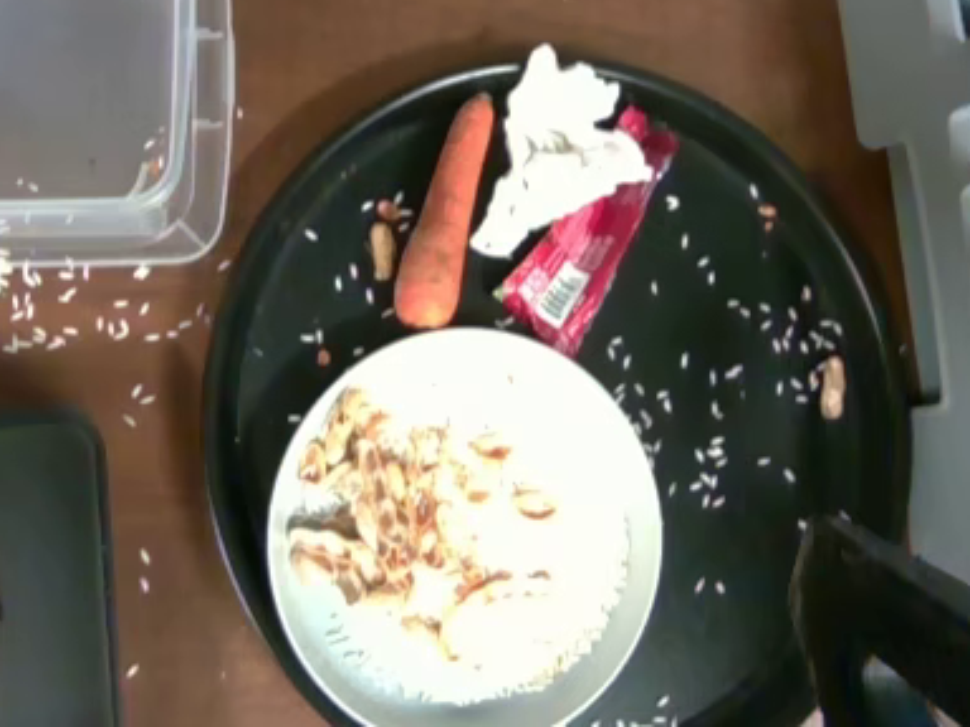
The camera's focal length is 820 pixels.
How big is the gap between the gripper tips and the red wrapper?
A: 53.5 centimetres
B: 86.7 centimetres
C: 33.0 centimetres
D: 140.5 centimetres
C
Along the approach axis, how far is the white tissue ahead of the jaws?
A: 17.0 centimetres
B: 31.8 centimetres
B
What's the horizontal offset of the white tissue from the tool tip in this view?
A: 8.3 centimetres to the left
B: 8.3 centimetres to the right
B
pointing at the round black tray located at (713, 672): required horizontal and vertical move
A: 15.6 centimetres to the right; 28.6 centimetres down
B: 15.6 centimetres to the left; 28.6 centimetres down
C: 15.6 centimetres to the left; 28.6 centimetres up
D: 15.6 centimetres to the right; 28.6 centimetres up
A
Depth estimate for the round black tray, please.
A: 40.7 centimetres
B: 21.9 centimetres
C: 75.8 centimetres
A
